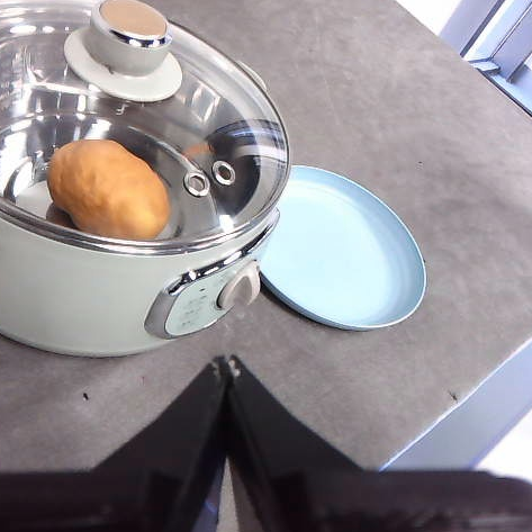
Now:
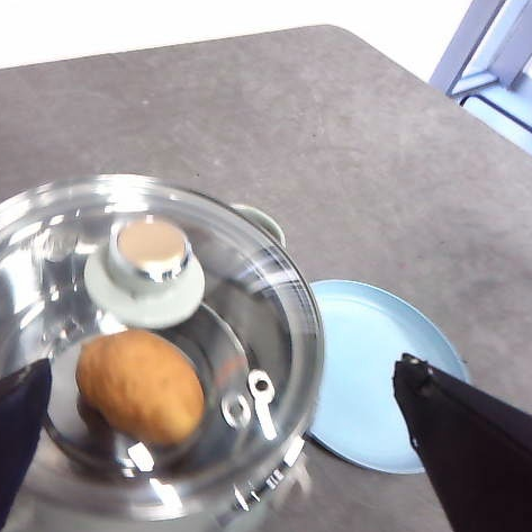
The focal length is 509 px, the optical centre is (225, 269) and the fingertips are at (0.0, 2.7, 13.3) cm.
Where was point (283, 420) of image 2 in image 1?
[245, 216]
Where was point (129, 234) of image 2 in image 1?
[114, 7]
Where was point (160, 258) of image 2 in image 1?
[141, 33]
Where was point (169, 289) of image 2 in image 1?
[145, 73]
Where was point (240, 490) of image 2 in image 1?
[193, 266]
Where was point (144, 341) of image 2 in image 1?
[117, 148]
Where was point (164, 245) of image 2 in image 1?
[146, 23]
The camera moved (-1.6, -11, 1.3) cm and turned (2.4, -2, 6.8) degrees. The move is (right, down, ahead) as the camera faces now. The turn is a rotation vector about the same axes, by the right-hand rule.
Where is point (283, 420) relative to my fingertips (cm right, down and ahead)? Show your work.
Match in image 1: (245, 216)
Lens distortion: small
Corrected for the turn = (245, 216) rotated by (-2.4, 2, -6.8) degrees = (258, 234)
Parallax in y = 234 - 420 = -186 px
Pixels from centre = 234 - 269 = -35 px
Depth = (focal length · move down - pixels from centre · move ahead) / parallax = (509 · (-11) - (-35) · 1.3) / (-186) = (-5599 - (-45.5)) / (-186) = -5553.5 / (-186) = 29.9 cm
Right of the camera = (x - centre x) · depth / focal length = (283 - 225) · 29.9 / 509 = 3.4 cm
Down from the camera = (y - centre y) · depth / focal length = (420 - 269) · 29.9 / 509 = 8.9 cm
From the fingertips = (right, down, depth) - fingertips = (3.4, 8.9, 29.9) - (0.0, 2.7, 13.3) = (3.4, 6.2, 16.6) cm
If I closed now, would that point be between the fingertips? no
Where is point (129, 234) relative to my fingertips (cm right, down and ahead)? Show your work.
Match in image 1: (114, 7)
Lens distortion: small
Corrected for the turn = (114, 7) rotated by (-2.4, 2, -6.8) degrees = (106, 49)
Parallax in y = 49 - 234 = -185 px
Pixels from centre = 49 - 269 = -220 px
Depth = (focal length · move down - pixels from centre · move ahead) / parallax = (509 · (-11) - (-220) · 1.3) / (-185) = (-5599 - (-286)) / (-185) = -5313 / (-185) = 28.7 cm
Right of the camera = (x - centre x) · depth / focal length = (129 - 225) · 28.7 / 509 = -5.4 cm
Down from the camera = (y - centre y) · depth / focal length = (234 - 269) · 28.7 / 509 = -2.0 cm
From the fingertips = (right, down, depth) - fingertips = (-5.4, -2.0, 28.7) - (0.0, 2.7, 13.3) = (-5.4, -4.7, 15.4) cm
If I closed now, would that point be between the fingertips? no
